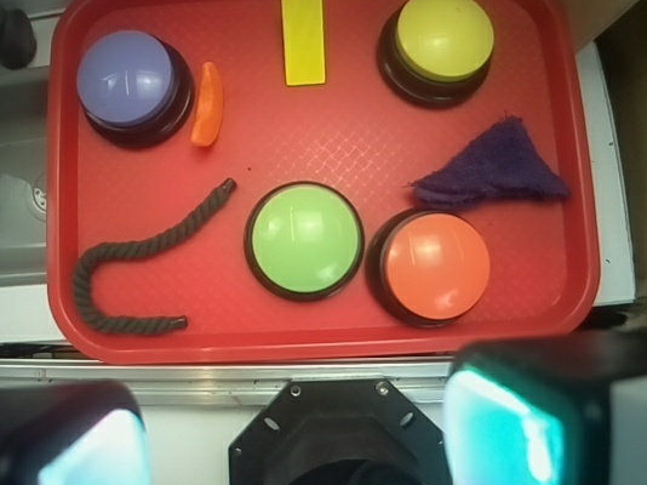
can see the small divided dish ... no
whole tray pixel ... 562,148
